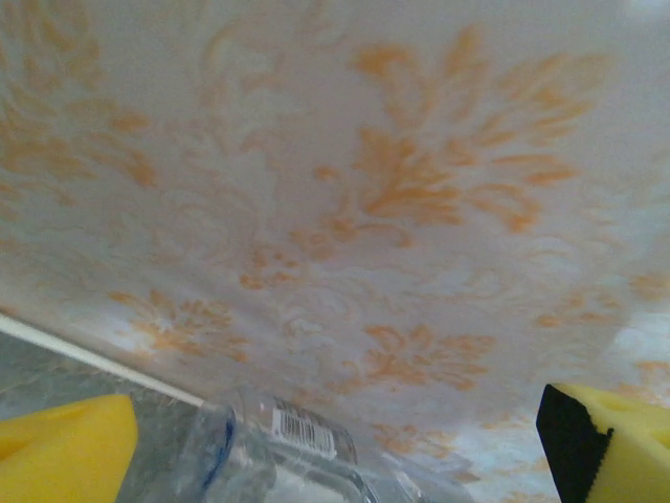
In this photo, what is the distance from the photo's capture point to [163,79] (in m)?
0.08

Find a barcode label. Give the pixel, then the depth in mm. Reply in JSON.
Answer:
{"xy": [304, 432], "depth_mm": 170}

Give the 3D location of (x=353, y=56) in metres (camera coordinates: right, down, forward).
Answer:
(0.004, -0.036, 0.076)

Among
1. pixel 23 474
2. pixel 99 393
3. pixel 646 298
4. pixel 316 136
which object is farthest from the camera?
pixel 99 393

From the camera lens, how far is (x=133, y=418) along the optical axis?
0.316 feet

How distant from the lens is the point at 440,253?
0.11 metres

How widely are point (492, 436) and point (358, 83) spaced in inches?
7.58

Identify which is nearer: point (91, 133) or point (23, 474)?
point (23, 474)

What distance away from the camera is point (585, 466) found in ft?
0.25

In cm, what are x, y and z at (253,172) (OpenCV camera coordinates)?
(-1.8, -1.9, 9.8)

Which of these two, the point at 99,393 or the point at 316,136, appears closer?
the point at 316,136

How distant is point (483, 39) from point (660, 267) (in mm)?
80

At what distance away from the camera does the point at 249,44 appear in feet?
0.25

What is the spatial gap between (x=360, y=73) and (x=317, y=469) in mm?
155

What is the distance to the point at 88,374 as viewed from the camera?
16.2 centimetres

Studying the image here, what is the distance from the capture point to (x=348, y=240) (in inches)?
4.42

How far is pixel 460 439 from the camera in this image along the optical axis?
21.2 centimetres
